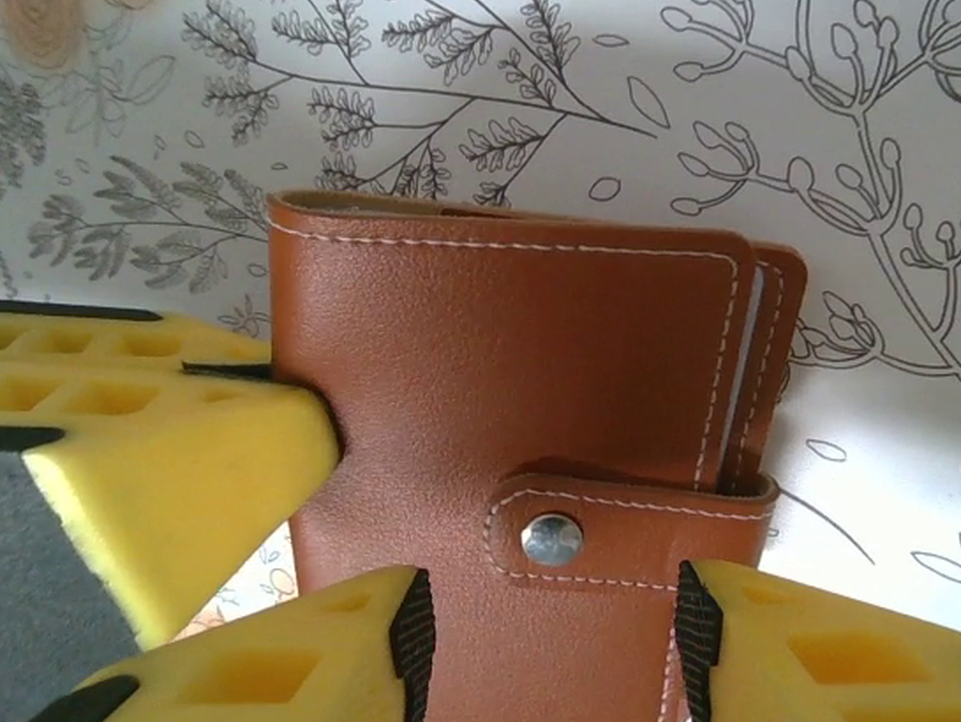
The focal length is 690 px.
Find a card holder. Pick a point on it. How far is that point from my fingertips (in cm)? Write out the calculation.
Where the fingertips would meet: at (555, 594), depth ≈ 9.3 cm
Card holder: at (524, 371), depth ≈ 10.4 cm
Ahead = object depth − fingertip depth = 10.4 − 9.3 = 1.1 cm
Right of the fingertips ≈ -0.4 cm
Down from the fingertips ≈ -3.0 cm
Distance = √(ahead² + right² + down²) = √(1.1² + (-0.4)² + (-3.0)²) = 3.2 cm
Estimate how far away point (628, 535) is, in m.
0.113
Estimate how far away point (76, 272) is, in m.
0.206
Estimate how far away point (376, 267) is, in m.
0.100
